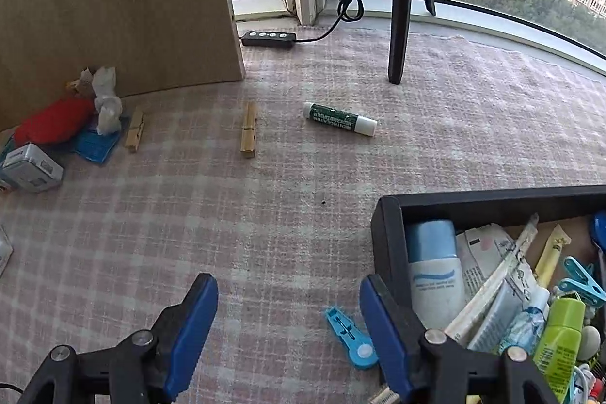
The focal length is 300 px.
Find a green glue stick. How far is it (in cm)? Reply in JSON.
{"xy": [353, 122], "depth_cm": 25.7}
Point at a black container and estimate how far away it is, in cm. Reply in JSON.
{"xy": [506, 207], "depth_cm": 18.7}
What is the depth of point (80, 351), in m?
0.204
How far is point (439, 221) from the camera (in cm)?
19.3
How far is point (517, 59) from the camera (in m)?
0.301
